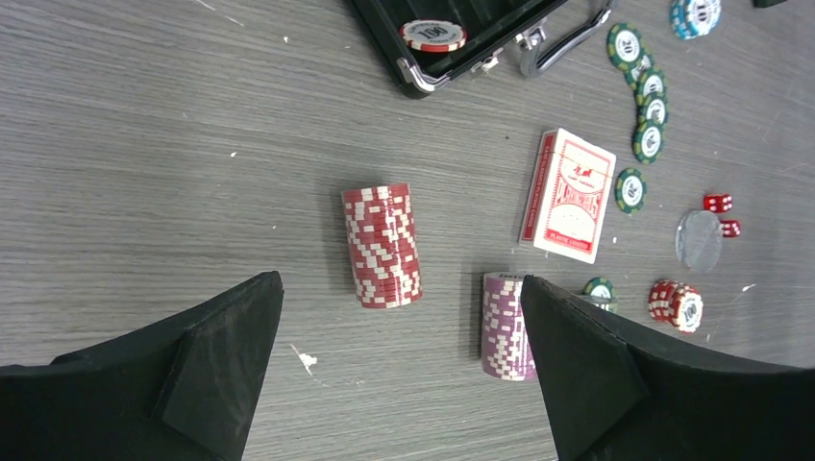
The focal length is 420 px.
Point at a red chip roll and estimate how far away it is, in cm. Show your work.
Location: (381, 226)
Opposite edges: (375, 187), (391, 306)
Size in pixels = sqrt((391 - 375)^2 + (306 - 187)^2) = 120 px
Actual size: about 6.6 cm
Distance from the camera = focal length * actual size / size in pixels = 420 * 6.6 / 120 = 23.1 cm
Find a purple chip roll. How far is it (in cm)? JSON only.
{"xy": [507, 362], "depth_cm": 27.5}
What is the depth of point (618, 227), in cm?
36.6
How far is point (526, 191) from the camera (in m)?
0.318
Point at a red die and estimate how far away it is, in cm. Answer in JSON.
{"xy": [717, 201], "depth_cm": 41.2}
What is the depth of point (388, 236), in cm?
22.8
